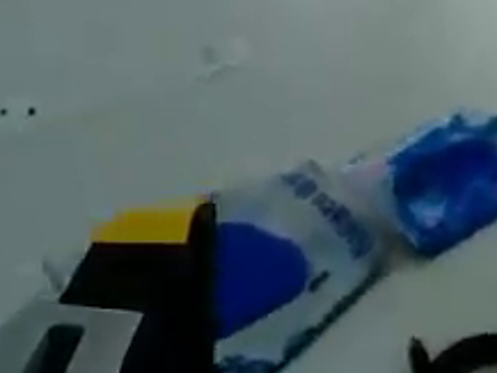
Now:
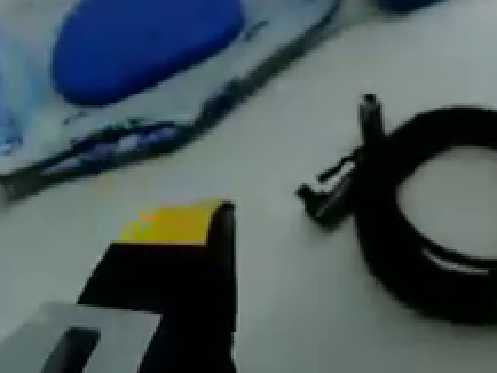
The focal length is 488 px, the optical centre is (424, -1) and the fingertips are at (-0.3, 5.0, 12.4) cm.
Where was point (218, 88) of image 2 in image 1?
[296, 335]
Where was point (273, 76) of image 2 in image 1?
[337, 317]
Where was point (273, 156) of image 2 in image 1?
out of view
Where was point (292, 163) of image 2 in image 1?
out of view
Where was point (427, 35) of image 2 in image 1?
[457, 272]
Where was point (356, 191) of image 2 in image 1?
out of view
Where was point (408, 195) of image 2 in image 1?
out of view
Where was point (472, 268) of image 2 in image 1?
out of view
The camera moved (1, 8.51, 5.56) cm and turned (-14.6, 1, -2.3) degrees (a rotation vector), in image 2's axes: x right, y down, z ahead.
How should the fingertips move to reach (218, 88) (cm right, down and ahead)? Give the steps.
Match in image 1: (296, 335)
Lens distortion: too large to triangulate
Estimated depth ≈ 20.7 cm
Right of the camera ≈ -9.4 cm
Down from the camera ≈ 4.1 cm
From the fingertips = (right, down, depth) − fingertips = (-9.4, 4.1, 20.7) − (-0.3, 5.0, 12.4) = (-9.1, -0.9, 8.3) cm
Between the fingers? no
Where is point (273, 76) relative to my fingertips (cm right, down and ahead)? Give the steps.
Match in image 1: (337, 317)
Lens distortion: too large to triangulate
Estimated depth ≈ 23.1 cm
Right of the camera ≈ -7.4 cm
Down from the camera ≈ 3.8 cm
From the fingertips = (right, down, depth) − fingertips = (-7.4, 3.8, 23.1) − (-0.3, 5.0, 12.4) = (-7.1, -1.2, 10.7) cm
Between the fingers? no
